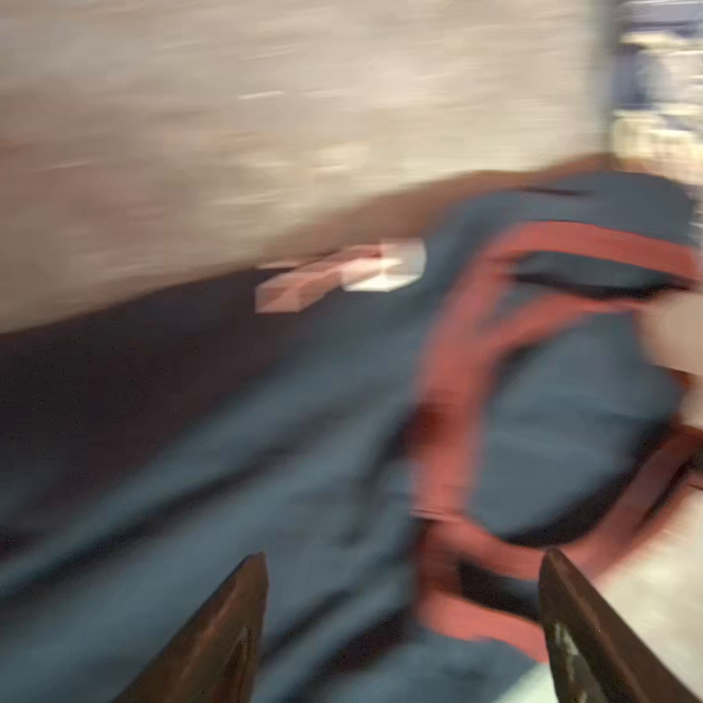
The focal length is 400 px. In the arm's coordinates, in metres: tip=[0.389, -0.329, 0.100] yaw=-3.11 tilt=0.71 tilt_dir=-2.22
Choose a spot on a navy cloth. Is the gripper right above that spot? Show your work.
Navy cloth: at (77, 462)
Where the gripper would land: (303, 488)
Error right in the image: about -0.077 m
Error up in the image: about 0.017 m
Image right, in the arm's axes = (cos(yaw), sin(yaw)) = (cos(-3.11), sin(-3.11)) = (-1.000, -0.032)
Image up, in the arm's axes = (-sin(yaw), cos(yaw)) = (0.032, -1.000)
Move = error right * image right + error up * image up = -0.077 * (-1.000, -0.032) + 0.017 * (0.032, -1.000) = (0.078, -0.015) m
Target = tip + move = (0.389, -0.329) + (0.078, -0.015) = (0.467, -0.344) m
Length of the move = sqrt(0.078^2 + (-0.015)^2) = 0.079 m
Lined up (within 0.02 m)? 0.079 >= 0.02, so no
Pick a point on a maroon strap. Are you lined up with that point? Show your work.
Maroon strap: at (467, 350)
Where the gripper would land: (303, 488)
Error right in the image: about 0.082 m
Error up in the image: about 0.056 m
Image right, in the arm's axes = (cos(yaw), sin(yaw)) = (cos(-3.11), sin(-3.11)) = (-1.000, -0.032)
Image up, in the arm's axes = (-sin(yaw), cos(yaw)) = (0.032, -1.000)
Move = error right * image right + error up * image up = 0.082 * (-1.000, -0.032) + 0.056 * (0.032, -1.000) = (-0.080, -0.059) m
Target = tip + move = (0.389, -0.329) + (-0.080, -0.059) = (0.309, -0.388) m
Length of the move = sqrt((-0.080)^2 + (-0.059)^2) = 0.099 m
Lined up (within 0.02 m)? 0.099 >= 0.02, so no
